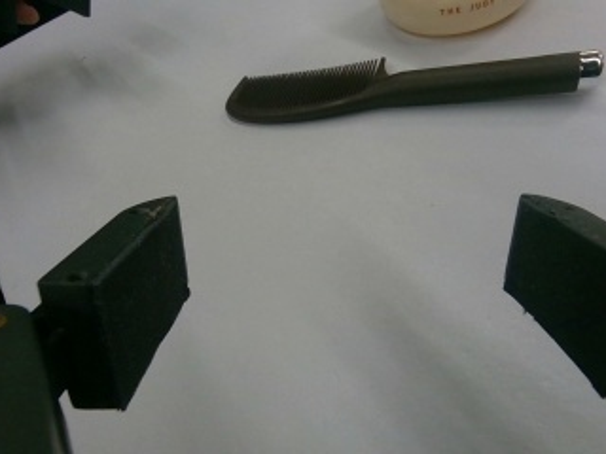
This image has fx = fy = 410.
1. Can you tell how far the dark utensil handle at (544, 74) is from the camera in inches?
8.0
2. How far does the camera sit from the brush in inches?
10.1
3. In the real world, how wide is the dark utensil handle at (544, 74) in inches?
0.7
